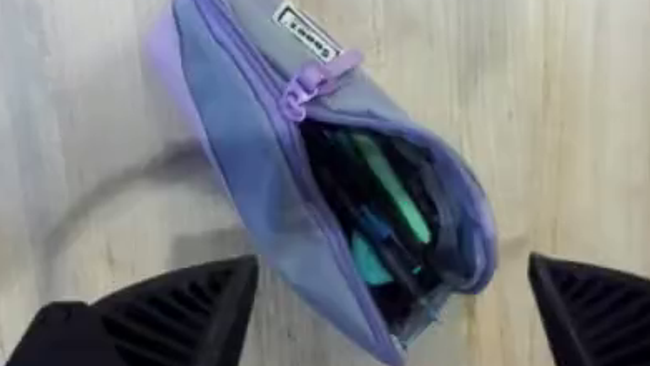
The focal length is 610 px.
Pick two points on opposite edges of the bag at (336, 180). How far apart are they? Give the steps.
True size ≈ 20.4 cm
Endpoints: (171, 10), (447, 296)
Size in the image = √((447 - 171)² + (296 - 10)²) = 397 px
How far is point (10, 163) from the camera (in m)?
0.328
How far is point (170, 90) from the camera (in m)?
0.337
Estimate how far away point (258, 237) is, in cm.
31.3
